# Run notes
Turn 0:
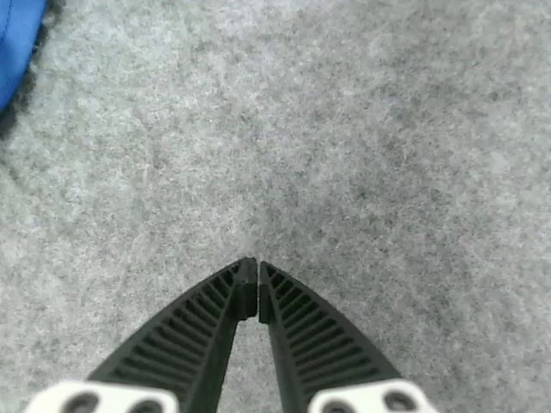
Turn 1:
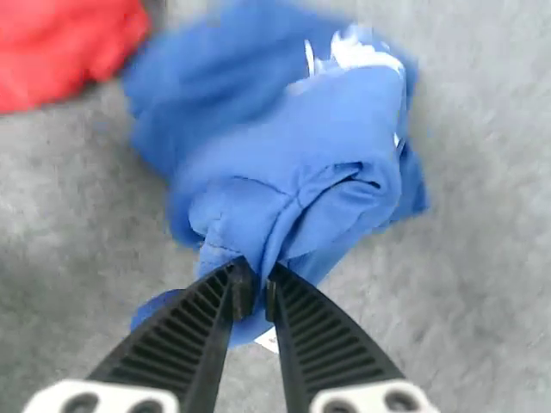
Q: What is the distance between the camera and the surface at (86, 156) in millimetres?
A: 256 mm
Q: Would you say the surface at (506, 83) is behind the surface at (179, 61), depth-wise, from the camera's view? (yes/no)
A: yes
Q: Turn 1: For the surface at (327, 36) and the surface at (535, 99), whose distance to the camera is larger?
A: the surface at (535, 99)
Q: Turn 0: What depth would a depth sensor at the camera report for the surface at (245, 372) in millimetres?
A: 196 mm
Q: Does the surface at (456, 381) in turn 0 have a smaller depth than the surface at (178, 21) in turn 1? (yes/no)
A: yes
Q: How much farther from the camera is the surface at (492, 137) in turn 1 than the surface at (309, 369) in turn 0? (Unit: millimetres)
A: 195 mm
